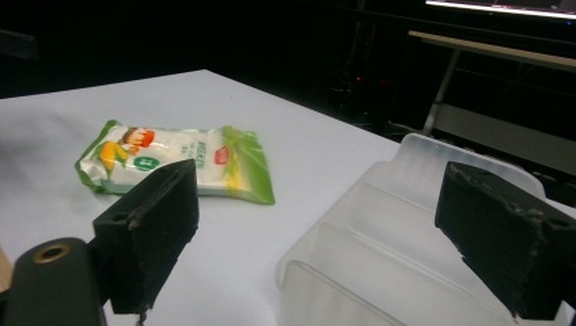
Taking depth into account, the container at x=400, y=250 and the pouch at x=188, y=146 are 27.3 cm apart.
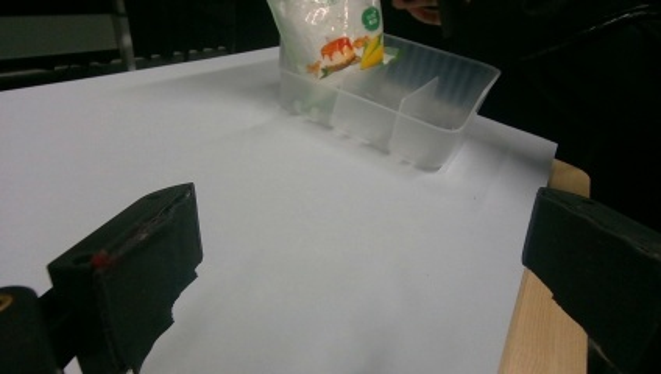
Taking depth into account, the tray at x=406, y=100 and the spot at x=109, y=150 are 28.5 cm apart.
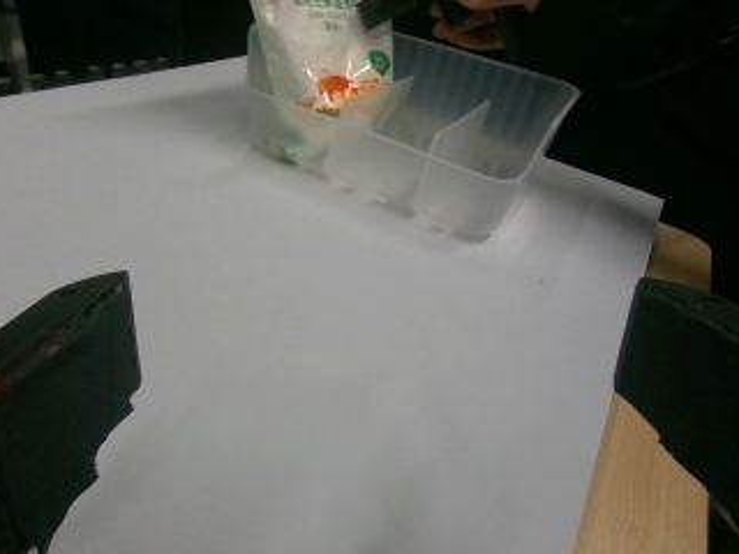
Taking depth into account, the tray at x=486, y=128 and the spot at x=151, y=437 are 36.5 cm apart.
